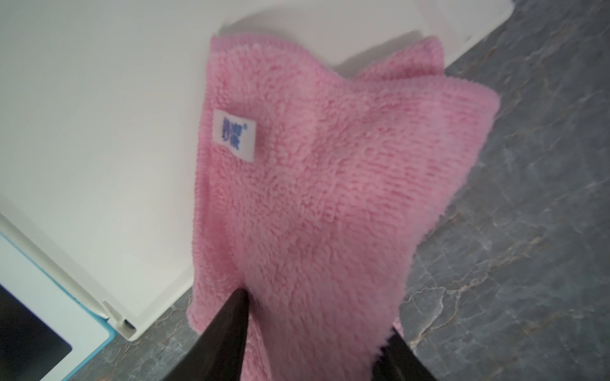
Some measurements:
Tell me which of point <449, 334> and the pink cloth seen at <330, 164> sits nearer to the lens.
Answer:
pink cloth seen at <330, 164>
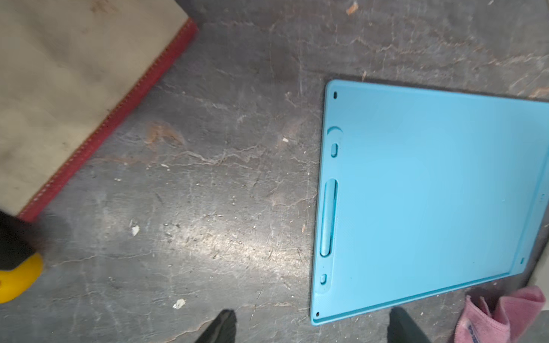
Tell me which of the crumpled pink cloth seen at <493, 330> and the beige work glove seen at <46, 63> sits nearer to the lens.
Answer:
beige work glove
